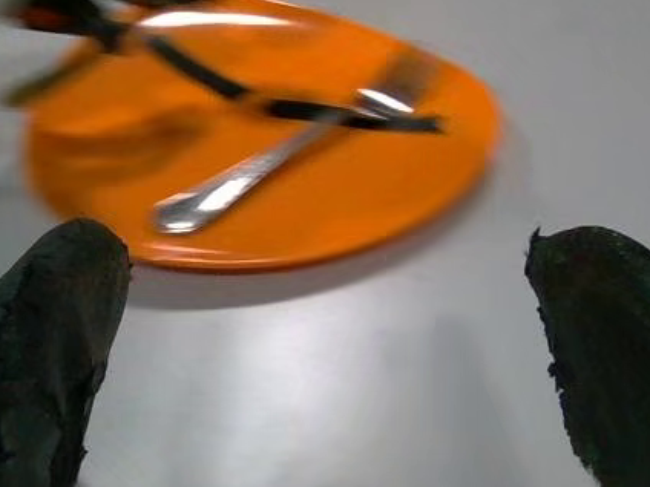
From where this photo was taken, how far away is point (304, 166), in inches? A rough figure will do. approximately 11 inches
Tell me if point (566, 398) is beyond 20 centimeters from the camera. no
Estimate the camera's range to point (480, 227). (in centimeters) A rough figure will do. approximately 27 centimeters
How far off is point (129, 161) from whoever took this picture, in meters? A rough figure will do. approximately 0.27 meters
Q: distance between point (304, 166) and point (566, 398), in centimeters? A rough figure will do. approximately 20 centimeters
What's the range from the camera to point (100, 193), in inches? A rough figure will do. approximately 10 inches
